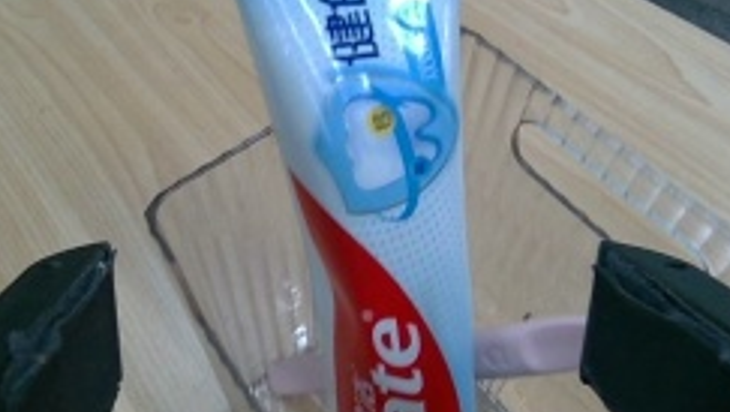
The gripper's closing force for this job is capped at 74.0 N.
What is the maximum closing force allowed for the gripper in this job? The maximum closing force allowed is 74.0 N.
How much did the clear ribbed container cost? I can't tell what it cost, because the photo shows no price for it.
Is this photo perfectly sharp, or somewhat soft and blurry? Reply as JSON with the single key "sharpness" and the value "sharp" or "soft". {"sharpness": "soft"}
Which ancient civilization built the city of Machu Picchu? The Inca civilization built Machu Picchu in the 15th century.
Between the toothpaste tube at pixel (368,260) and pixel (175,311), which is nearer the lens? the toothpaste tube at pixel (368,260)
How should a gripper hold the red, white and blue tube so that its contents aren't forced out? Grip it gently, with only enough force to keep it from slipping, since squeezing hard could push the contents out.
